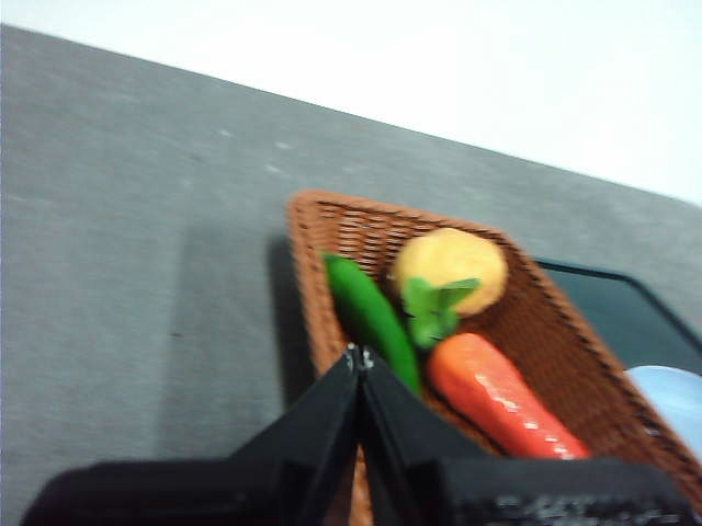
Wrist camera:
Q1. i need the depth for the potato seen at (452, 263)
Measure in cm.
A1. 33.0

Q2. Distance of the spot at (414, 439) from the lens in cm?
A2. 8.4

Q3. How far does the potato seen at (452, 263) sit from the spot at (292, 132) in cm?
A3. 37.6

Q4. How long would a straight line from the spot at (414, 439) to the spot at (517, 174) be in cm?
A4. 79.4

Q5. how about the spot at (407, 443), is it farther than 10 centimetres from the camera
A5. No.

